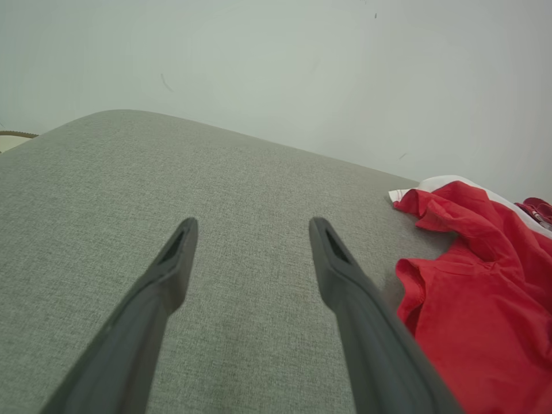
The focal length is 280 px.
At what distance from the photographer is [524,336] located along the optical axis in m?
0.22

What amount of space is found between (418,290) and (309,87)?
1.584 feet

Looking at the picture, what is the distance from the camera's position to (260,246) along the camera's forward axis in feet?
0.78

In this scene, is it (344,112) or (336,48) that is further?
(344,112)

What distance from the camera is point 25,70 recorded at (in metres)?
0.55

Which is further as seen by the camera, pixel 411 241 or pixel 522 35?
pixel 522 35

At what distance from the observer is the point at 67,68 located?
554 mm

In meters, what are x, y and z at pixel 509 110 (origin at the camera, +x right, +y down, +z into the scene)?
(0.483, -0.201, 0.606)

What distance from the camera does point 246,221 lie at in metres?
0.26

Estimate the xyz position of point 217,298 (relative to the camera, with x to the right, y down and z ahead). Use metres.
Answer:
(-0.042, 0.063, 0.194)

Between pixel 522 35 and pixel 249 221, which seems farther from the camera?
pixel 522 35

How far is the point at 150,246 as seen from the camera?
0.21 meters

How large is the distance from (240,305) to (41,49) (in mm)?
719

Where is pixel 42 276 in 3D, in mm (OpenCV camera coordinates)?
(-155, 47, 171)

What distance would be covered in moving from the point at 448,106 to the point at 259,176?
1.629 feet

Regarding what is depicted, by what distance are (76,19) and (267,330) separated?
694mm

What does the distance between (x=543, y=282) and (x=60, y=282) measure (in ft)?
1.27

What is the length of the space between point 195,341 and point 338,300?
0.414 ft

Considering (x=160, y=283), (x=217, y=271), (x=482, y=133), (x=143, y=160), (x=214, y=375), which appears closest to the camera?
(x=160, y=283)

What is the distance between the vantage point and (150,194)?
254 mm

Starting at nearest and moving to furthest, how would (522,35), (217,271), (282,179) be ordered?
(217,271)
(282,179)
(522,35)

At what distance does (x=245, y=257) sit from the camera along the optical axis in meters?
0.23

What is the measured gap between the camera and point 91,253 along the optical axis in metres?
0.19
